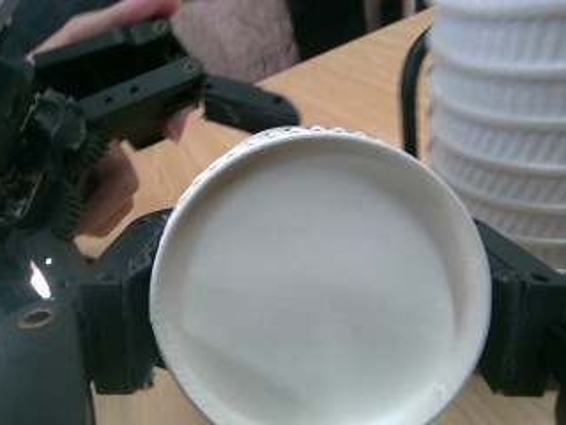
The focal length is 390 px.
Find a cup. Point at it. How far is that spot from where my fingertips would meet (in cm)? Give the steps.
Where the fingertips would meet: pixel (300, 241), depth ≈ 11.2 cm
Cup: pixel (321, 275), depth ≈ 7.1 cm
Ahead = object depth − fingertip depth = 7.1 − 11.2 = -4.1 cm
Right of the fingertips ≈ 0.1 cm
Down from the fingertips ≈ 0.3 cm
Distance = √(ahead² + right² + down²) = √((-4.1)² + 0.1² + 0.3²) = 4.1 cm
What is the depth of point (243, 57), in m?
1.245
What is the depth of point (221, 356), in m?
0.072
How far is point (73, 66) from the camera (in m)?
0.146
